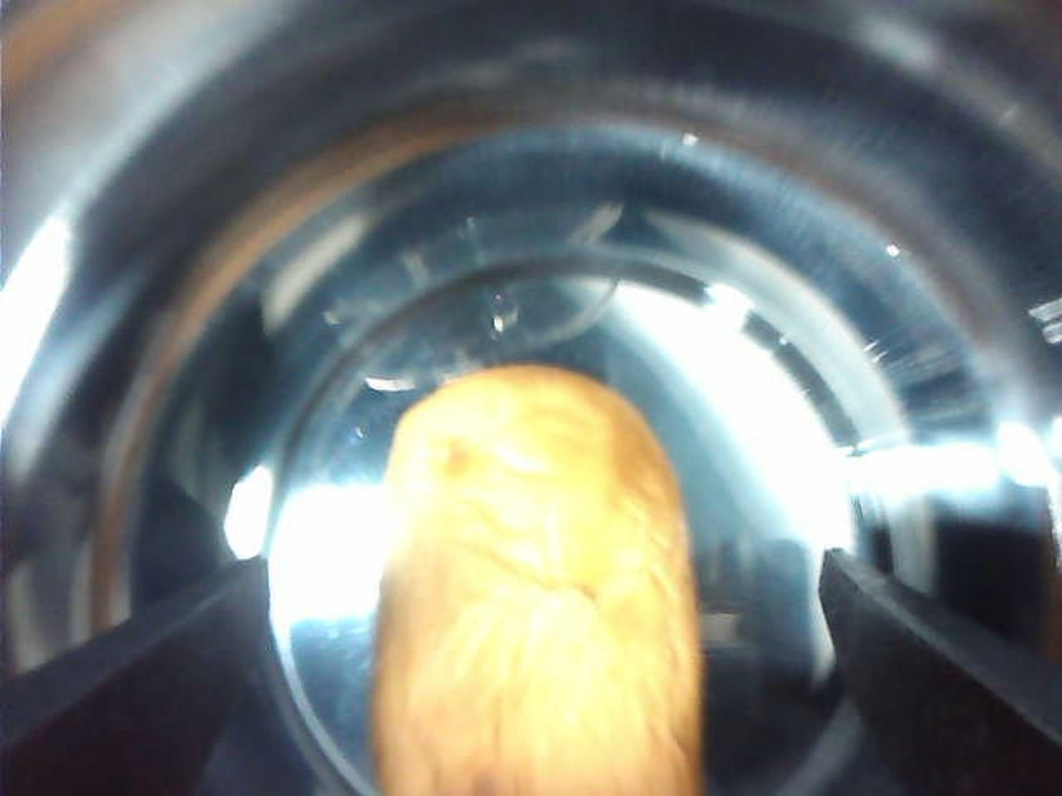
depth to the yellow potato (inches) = 4
